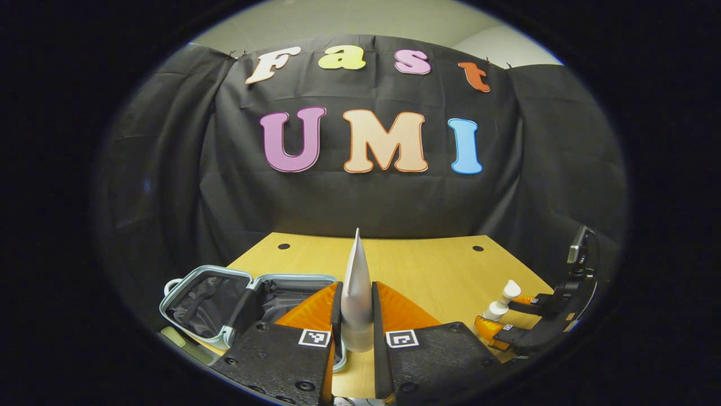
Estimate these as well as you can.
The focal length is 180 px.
camera-to-point at column 254, row 114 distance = 62.5 cm
the point at column 325, row 218–the point at column 471, row 250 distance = 62.8 cm
measured distance the point at column 367, row 97 to the point at column 219, row 120 = 76.3 cm
estimated depth of the point at column 287, row 320 = 7.5 cm
distance between the point at column 287, row 320 and the point at column 254, row 114 = 90.1 cm
the point at column 471, row 250 z-depth = 60.3 cm
the point at column 279, row 153 camera range = 66.7 cm
